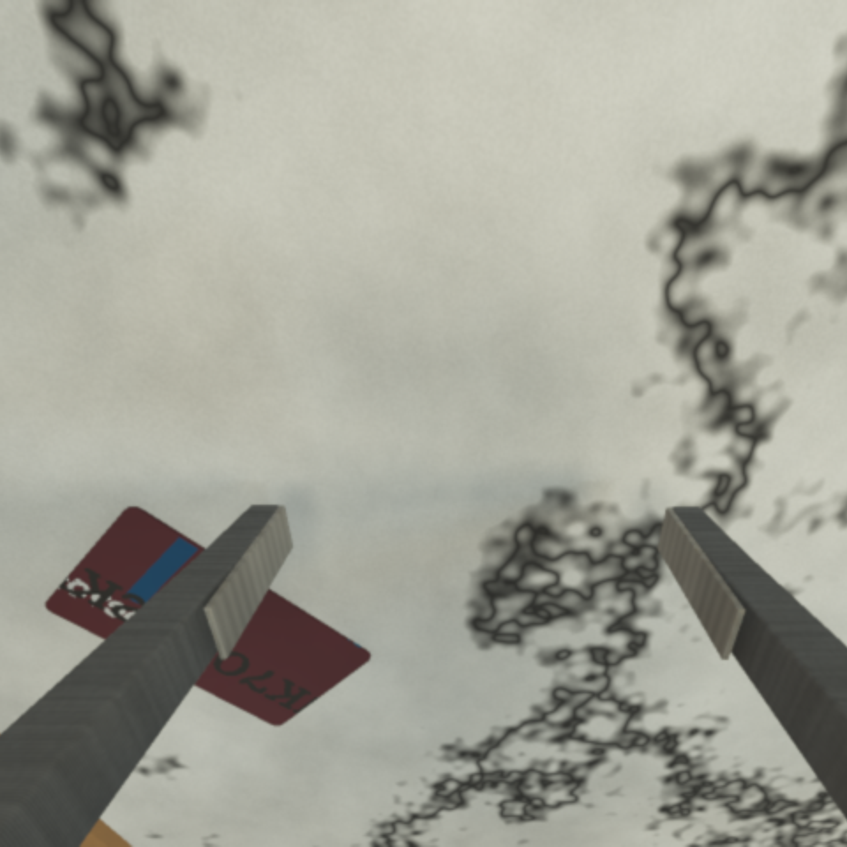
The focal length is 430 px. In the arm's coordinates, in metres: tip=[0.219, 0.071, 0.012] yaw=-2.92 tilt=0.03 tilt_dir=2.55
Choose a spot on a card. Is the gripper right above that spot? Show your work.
Card: pixel (267, 653)
Where the gripper would land: (474, 483)
Offset right in the picture ≈ -0.069 m
Offset up in the picture ≈ -0.064 m
Picture right, in the arm's axes = (cos(yaw), sin(yaw)) = (cos(-2.92), sin(-2.92)) = (-0.976, -0.220)
Picture up, in the arm's axes = (-sin(yaw), cos(yaw)) = (0.220, -0.976)
Move = offset right × picture right + offset up × picture up = -0.069 × (-0.976, -0.220) + (-0.064) × (0.220, -0.976) = (0.053, 0.078) m
Target = tip + move = (0.219, 0.071) + (0.053, 0.078) = (0.272, 0.149) m
Distance to move = √(0.053² + 0.078²) = 0.094 m
Lined up (within 0.02 m)? 0.094 ≥ 0.02, so no
